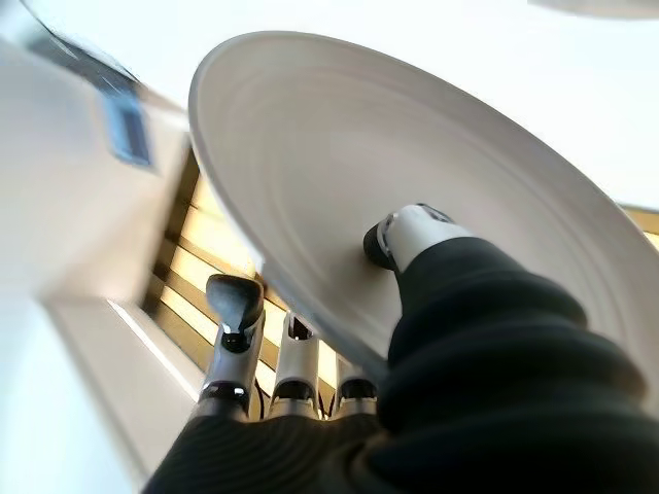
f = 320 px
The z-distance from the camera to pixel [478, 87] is 32 centimeters.
